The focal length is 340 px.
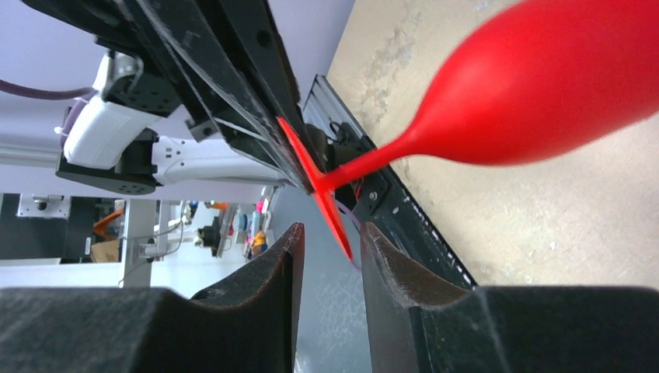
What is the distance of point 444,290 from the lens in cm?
7.4

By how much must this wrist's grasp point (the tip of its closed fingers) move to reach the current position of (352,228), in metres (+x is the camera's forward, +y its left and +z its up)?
(0.469, -0.032, -0.052)

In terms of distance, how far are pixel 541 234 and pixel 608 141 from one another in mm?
101

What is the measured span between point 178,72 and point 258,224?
848mm

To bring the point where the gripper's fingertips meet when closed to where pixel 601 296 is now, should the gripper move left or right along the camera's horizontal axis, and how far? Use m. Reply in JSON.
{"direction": "right", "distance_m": 0.028}

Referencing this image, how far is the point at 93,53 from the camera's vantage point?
1.993ft

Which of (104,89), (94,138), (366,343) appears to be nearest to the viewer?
(104,89)

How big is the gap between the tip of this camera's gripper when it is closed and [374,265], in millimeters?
54

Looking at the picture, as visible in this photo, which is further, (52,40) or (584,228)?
(52,40)

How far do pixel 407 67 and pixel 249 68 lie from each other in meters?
0.403

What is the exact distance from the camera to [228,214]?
5.149 feet

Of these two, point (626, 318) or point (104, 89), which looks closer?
point (626, 318)

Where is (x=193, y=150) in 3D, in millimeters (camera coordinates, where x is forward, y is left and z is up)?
(500, 212, 62)

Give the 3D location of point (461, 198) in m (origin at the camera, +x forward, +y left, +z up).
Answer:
(0.421, -0.157, -0.008)

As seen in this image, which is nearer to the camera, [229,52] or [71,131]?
[229,52]

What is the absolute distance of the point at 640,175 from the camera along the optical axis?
268 mm

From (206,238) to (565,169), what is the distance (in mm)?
1615

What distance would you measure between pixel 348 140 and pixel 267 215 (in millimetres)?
456

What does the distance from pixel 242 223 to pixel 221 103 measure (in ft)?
3.689

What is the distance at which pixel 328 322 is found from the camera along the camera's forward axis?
0.674 m

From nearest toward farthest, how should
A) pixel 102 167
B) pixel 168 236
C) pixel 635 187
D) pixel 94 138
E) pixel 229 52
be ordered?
pixel 229 52 → pixel 635 187 → pixel 94 138 → pixel 102 167 → pixel 168 236

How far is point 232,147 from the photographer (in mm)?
218

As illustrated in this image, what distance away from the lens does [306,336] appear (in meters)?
0.756

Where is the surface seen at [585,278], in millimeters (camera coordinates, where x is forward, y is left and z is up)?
(297, -223, -77)

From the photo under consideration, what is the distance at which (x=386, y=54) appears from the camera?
569 mm

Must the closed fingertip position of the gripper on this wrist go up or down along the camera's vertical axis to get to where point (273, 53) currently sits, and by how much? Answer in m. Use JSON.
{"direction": "up", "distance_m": 0.087}

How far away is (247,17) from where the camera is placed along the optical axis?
16.7 centimetres
